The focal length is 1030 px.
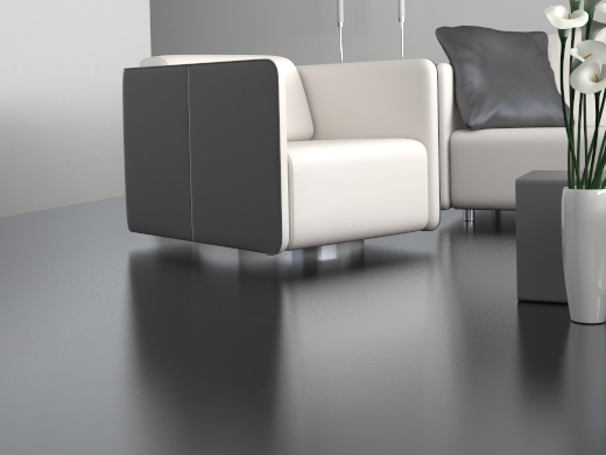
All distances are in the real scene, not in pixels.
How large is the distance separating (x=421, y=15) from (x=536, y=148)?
2.82m

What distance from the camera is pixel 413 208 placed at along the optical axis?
358 cm

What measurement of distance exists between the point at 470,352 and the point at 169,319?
757mm

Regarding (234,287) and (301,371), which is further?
(234,287)

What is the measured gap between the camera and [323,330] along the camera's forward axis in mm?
2418

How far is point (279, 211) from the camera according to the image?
10.4 ft

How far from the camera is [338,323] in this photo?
8.16ft

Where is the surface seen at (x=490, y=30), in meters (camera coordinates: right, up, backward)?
(0.80, 0.84, -4.44)

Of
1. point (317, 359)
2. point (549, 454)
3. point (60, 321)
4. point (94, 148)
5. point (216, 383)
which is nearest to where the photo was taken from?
point (549, 454)

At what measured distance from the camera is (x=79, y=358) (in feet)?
7.13

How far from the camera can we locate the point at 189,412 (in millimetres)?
1811

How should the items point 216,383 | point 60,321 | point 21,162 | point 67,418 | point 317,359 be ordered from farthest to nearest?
point 21,162, point 60,321, point 317,359, point 216,383, point 67,418

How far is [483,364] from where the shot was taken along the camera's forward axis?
2.12m

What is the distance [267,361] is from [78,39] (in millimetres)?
3550

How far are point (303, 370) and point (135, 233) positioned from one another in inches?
85.2

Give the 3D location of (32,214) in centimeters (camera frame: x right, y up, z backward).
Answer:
(-131, 6, -489)

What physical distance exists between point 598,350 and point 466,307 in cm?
48

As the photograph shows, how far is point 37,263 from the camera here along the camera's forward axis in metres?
3.43

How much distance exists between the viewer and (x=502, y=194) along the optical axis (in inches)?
166

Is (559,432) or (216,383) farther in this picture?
(216,383)

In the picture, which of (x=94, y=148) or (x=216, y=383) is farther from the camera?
(x=94, y=148)

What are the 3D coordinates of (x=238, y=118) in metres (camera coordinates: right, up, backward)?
(-0.21, 0.35, -3.27)

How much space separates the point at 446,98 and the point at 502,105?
24 cm
